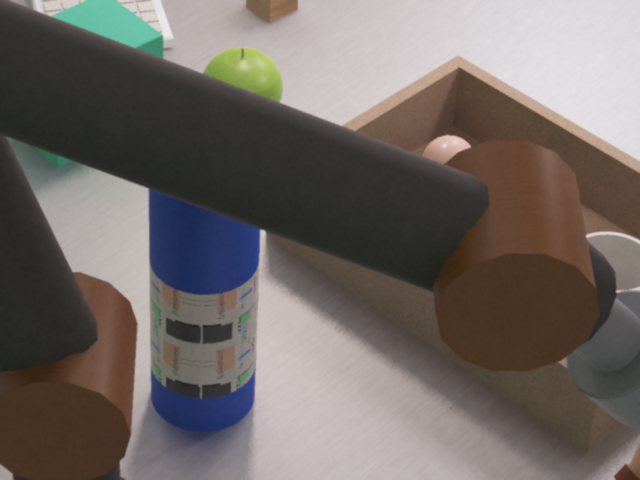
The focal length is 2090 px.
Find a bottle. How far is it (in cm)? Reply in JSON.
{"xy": [201, 314], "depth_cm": 165.0}
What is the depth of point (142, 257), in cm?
189.9
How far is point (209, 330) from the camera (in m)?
1.663
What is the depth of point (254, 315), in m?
1.691
